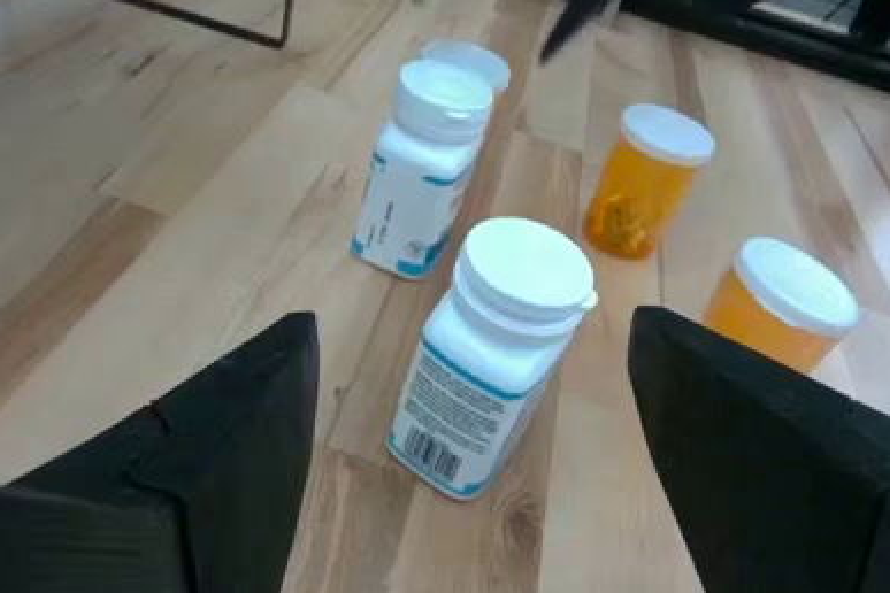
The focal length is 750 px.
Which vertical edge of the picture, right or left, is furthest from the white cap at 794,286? left
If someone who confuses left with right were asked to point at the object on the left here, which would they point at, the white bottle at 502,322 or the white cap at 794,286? the white cap
